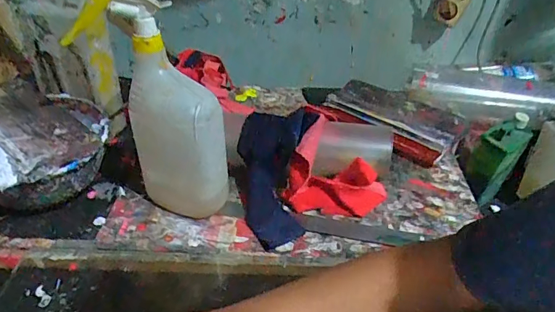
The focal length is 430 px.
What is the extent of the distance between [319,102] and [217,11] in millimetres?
310

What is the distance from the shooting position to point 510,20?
44.72 inches

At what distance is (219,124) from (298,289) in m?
0.189

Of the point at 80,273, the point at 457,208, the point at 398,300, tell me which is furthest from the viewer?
the point at 457,208

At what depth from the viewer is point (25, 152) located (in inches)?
17.29

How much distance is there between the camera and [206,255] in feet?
1.560

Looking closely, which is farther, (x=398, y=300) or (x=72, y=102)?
(x=72, y=102)

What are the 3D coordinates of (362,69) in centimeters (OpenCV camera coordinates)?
(23.0, -23.5, 117.6)

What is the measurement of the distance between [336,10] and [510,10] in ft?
1.746

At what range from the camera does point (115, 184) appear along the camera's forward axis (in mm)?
556

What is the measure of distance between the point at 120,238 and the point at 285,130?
229mm

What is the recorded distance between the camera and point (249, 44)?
0.997 m

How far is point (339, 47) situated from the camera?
1030 millimetres

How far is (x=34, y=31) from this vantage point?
0.528m

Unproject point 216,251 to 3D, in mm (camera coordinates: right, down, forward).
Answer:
(-67, 105, 477)

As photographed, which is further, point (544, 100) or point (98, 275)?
point (544, 100)

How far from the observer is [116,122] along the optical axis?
2.025 feet

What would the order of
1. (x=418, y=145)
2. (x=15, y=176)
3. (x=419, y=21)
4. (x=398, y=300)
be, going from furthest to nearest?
1. (x=419, y=21)
2. (x=418, y=145)
3. (x=15, y=176)
4. (x=398, y=300)

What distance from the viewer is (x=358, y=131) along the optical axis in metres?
0.557

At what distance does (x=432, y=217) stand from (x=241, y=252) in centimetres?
23.2

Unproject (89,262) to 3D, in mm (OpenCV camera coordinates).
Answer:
(-205, 116, 471)

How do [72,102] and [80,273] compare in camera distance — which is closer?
[80,273]

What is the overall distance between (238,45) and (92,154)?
59.1 centimetres
